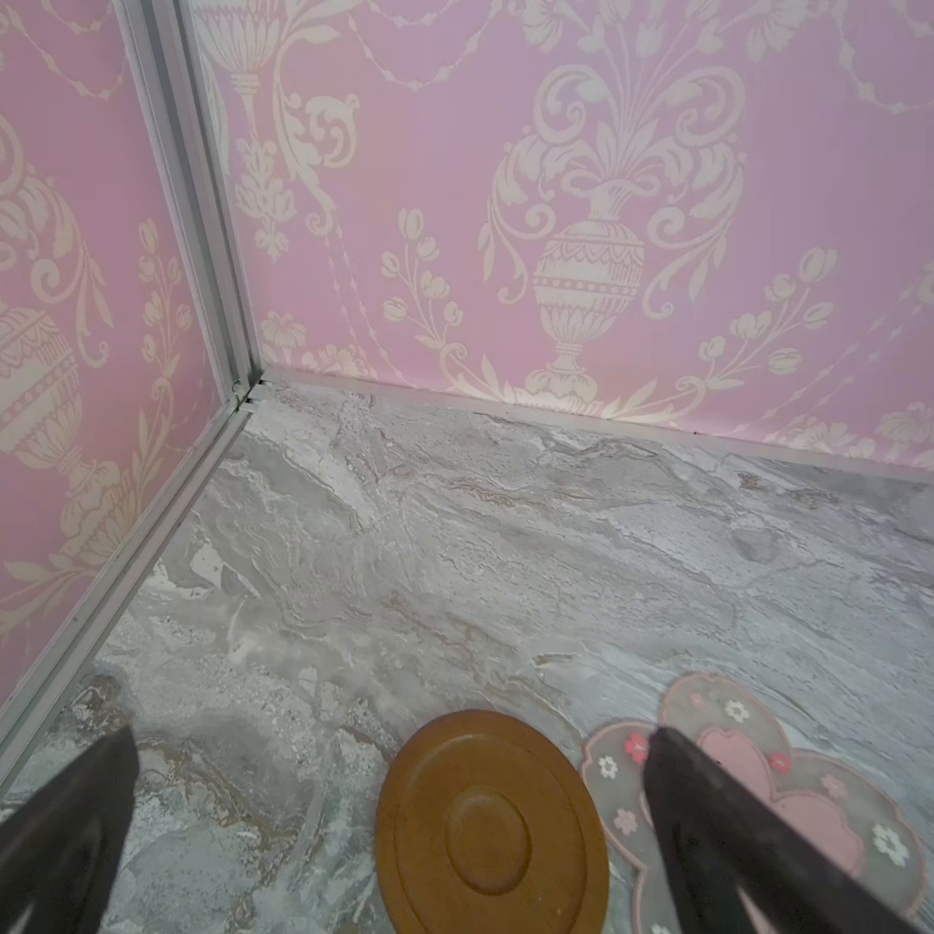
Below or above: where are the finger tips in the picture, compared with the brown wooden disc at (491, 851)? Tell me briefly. In the picture, the finger tips are above the brown wooden disc at (491, 851).
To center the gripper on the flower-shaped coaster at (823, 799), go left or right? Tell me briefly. The flower-shaped coaster at (823, 799) lies to the gripper's right.
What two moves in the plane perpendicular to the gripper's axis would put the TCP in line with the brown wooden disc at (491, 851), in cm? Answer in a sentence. It's 4.8 cm right and 17.9 cm down in the gripper's frame.
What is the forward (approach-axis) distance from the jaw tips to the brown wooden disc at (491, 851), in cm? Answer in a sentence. Along the tool axis, the brown wooden disc at (491, 851) sits beyond the tool tip by 8.0 cm.
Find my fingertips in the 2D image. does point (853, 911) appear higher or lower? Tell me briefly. Point (853, 911) is lower in the 2D image.
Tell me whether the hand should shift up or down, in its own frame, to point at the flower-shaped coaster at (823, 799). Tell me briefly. It's down.
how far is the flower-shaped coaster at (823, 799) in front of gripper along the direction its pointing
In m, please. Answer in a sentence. In the pointing direction, the distance still to close between the jaws and the flower-shaped coaster at (823, 799) is 0.101 m.
